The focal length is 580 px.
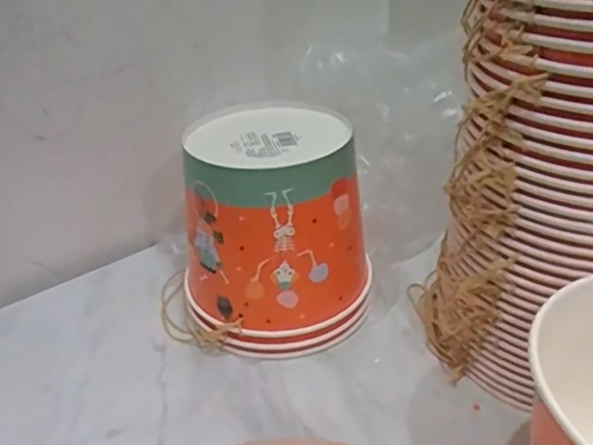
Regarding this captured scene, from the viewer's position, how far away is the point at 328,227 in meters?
0.426

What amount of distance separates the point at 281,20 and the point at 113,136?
0.675 ft

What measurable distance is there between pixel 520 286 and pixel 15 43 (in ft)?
1.371

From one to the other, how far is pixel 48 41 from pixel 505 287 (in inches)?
15.77

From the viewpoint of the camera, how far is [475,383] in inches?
16.92

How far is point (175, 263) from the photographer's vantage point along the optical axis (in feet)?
1.850

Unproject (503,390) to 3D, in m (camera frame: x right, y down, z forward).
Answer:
(0.147, 0.119, 0.418)

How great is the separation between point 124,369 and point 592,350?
330mm

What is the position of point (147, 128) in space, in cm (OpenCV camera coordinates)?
(-14.8, -9.3, 57.2)

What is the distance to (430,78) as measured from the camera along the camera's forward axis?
55.4 cm

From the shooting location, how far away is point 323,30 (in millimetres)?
610

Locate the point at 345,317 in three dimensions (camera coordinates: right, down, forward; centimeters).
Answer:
(4.0, 7.7, 47.0)

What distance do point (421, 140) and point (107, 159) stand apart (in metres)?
0.305

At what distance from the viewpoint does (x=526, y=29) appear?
0.995 ft

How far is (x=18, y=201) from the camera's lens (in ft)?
1.764

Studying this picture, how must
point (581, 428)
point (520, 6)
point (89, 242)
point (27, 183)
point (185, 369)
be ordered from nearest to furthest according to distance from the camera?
point (520, 6) < point (581, 428) < point (185, 369) < point (27, 183) < point (89, 242)

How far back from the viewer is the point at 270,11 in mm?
580

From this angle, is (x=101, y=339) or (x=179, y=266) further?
(x=179, y=266)

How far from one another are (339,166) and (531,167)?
132mm

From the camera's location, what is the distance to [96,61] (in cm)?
51.0

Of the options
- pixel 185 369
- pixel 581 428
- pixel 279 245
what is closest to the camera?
pixel 581 428

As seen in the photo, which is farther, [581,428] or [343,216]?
[343,216]

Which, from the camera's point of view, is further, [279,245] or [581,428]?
[279,245]
